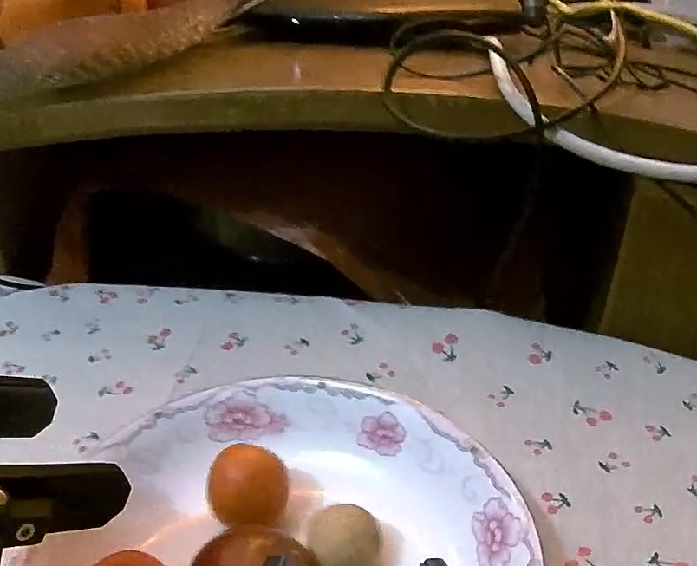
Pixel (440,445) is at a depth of 23.2 centimeters.
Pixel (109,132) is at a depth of 32.0 centimeters.
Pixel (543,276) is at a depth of 39.6 centimeters.
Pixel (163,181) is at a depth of 42.9 centimeters.
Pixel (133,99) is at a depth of 31.0 centimeters.
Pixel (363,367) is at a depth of 31.1 centimeters.
